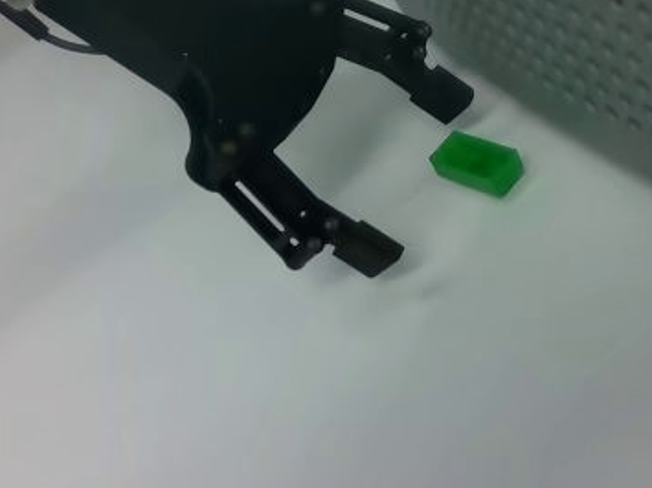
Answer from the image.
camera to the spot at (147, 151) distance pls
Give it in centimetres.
approx. 51 centimetres
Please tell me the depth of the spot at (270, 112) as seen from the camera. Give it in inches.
approx. 13 inches
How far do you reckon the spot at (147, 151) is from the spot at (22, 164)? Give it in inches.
approx. 3 inches
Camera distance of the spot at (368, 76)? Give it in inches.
approx. 18 inches
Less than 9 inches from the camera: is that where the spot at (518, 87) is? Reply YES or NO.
NO
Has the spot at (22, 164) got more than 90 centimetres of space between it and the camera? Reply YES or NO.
NO
